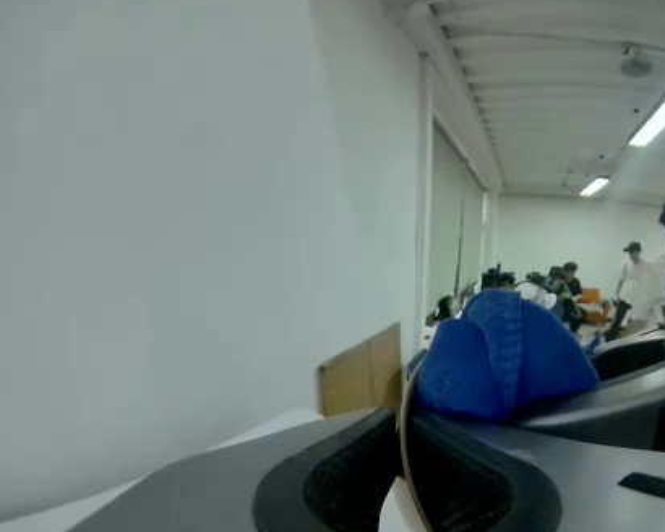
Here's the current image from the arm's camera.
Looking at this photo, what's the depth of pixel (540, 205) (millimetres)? 3462 millimetres, roughly.
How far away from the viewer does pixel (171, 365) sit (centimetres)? Estimated at 48.7 centimetres.
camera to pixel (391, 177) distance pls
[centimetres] 113.7 centimetres, roughly.
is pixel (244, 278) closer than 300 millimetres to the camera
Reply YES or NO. NO.
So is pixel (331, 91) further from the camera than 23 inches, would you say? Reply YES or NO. YES.
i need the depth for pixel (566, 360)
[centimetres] Somewhere near 5.8 centimetres.
